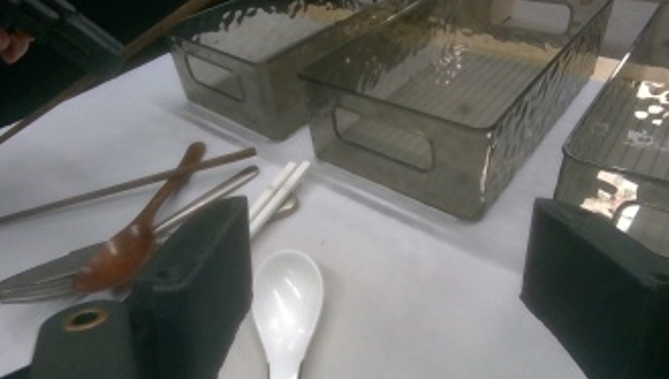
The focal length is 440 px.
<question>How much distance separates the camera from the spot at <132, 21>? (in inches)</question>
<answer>22.9 inches</answer>
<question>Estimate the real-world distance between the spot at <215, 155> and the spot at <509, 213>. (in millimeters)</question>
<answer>251 millimeters</answer>
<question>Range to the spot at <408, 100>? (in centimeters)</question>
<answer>42.5 centimeters</answer>
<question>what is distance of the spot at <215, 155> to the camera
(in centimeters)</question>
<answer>39.7 centimeters</answer>
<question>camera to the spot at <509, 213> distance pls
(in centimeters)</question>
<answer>30.0 centimeters</answer>
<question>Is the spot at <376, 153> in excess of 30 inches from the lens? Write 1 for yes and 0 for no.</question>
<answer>0</answer>
